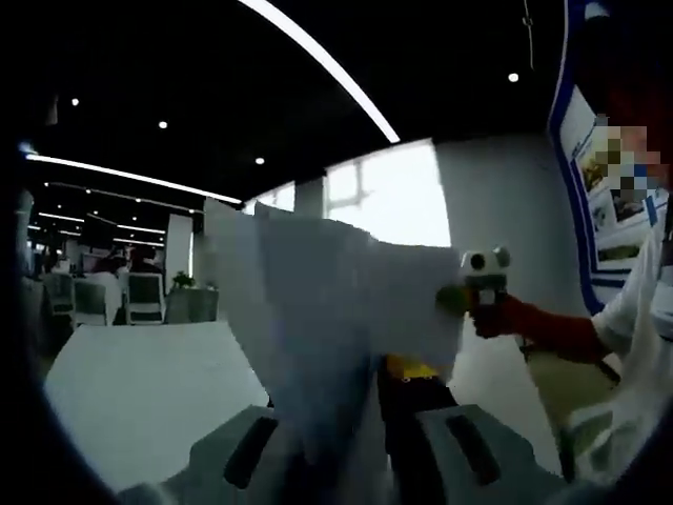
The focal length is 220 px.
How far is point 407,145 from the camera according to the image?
2692 mm

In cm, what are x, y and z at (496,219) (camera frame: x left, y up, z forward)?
(-156.2, 37.8, 209.0)

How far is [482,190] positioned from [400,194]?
104.3 centimetres

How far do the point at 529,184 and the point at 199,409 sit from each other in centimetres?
296.5

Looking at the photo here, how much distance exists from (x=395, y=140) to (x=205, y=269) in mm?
5808

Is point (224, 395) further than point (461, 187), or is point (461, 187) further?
point (461, 187)

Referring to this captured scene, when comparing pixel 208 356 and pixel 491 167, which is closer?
pixel 208 356

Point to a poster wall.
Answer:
[599, 179]

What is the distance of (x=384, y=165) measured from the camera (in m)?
2.89

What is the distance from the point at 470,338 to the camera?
1.891 feet

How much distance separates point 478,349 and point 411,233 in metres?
2.23

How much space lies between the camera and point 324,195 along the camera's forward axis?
3.31m

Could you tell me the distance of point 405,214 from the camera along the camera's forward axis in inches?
105.31

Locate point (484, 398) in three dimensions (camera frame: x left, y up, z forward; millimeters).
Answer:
(-202, -228, 250)

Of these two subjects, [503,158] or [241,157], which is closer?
[503,158]

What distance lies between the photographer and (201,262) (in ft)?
17.61

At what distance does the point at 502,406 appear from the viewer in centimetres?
21.2

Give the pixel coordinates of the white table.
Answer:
(137, 389)

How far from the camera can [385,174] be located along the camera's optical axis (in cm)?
286.7
